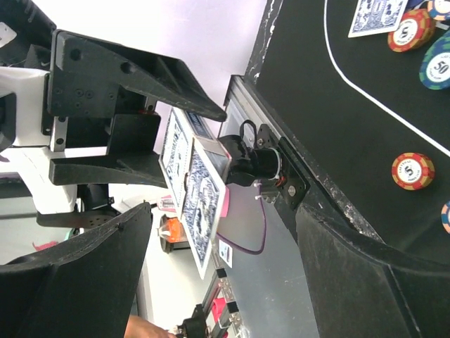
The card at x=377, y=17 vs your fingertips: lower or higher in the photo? higher
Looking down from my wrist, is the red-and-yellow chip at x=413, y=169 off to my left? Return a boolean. false
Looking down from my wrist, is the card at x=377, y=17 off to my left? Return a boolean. false
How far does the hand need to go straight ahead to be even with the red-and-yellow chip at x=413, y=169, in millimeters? about 111 mm
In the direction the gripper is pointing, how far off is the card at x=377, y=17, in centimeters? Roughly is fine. about 28 cm
